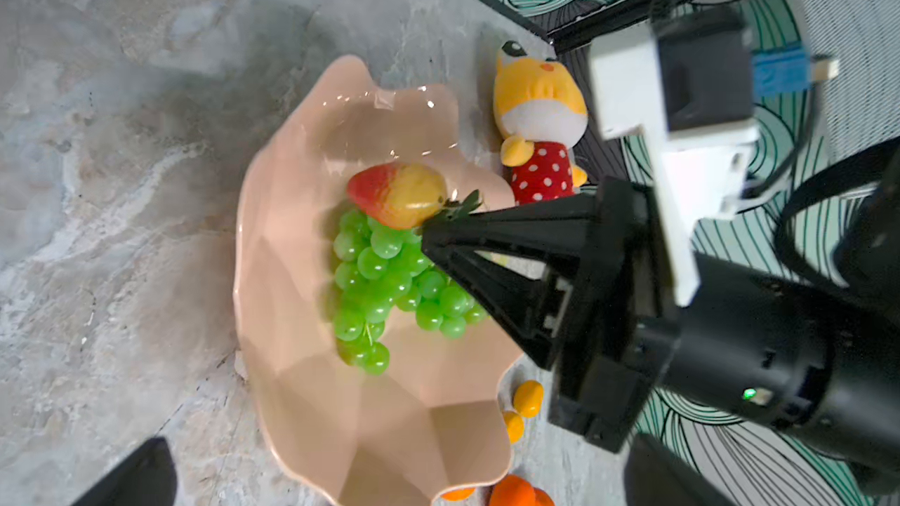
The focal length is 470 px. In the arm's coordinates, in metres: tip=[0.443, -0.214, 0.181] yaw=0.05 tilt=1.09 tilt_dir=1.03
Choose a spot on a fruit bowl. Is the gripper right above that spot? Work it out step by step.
Fruit bowl: at (385, 440)
Where the gripper would land: (103, 420)
Offset right in the image ≈ 0.144 m
Offset up in the image ≈ -0.015 m
Image right, in the arm's axes = (cos(yaw), sin(yaw)) = (cos(0.05), sin(0.05)) = (0.999, 0.050)
Image up, in the arm's axes = (-sin(yaw), cos(yaw)) = (-0.050, 0.999)
Move = offset right * image right + offset up * image up = 0.144 * (0.999, 0.050) + (-0.015) * (-0.050, 0.999) = (0.145, -0.008) m
New position = tip + move = (0.443, -0.214) + (0.145, -0.008) = (0.588, -0.222) m
Distance to move = sqrt(0.145^2 + (-0.008)^2) = 0.145 m
Lined up (within 0.02 m)? 0.145 >= 0.02, so no
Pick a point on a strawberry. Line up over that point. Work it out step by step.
Strawberry: at (399, 191)
Where the gripper would land: (103, 420)
Offset right in the image ≈ 0.077 m
Offset up in the image ≈ 0.092 m
Image right, in the arm's axes = (cos(yaw), sin(yaw)) = (cos(0.05), sin(0.05)) = (0.999, 0.050)
Image up, in the arm's axes = (-sin(yaw), cos(yaw)) = (-0.050, 0.999)
Move = offset right * image right + offset up * image up = 0.077 * (0.999, 0.050) + 0.092 * (-0.050, 0.999) = (0.072, 0.096) m
New position = tip + move = (0.443, -0.214) + (0.072, 0.096) = (0.515, -0.118) m
Distance to move = sqrt(0.072^2 + 0.096^2) = 0.120 m
Lined up already (within 0.02 m)? 0.120 >= 0.02, so no
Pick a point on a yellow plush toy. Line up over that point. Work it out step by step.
Yellow plush toy: at (540, 103)
Where the gripper would land: (103, 420)
Offset right in the image ≈ 0.323 m
Offset up in the image ≈ 0.256 m
Image right, in the arm's axes = (cos(yaw), sin(yaw)) = (cos(0.05), sin(0.05)) = (0.999, 0.050)
Image up, in the arm's axes = (-sin(yaw), cos(yaw)) = (-0.050, 0.999)
Move = offset right * image right + offset up * image up = 0.323 * (0.999, 0.050) + 0.256 * (-0.050, 0.999) = (0.310, 0.272) m
New position = tip + move = (0.443, -0.214) + (0.310, 0.272) = (0.753, 0.058) m
Distance to move = sqrt(0.310^2 + 0.272^2) = 0.412 m
Lined up already (within 0.02 m)? 0.412 >= 0.02, so no
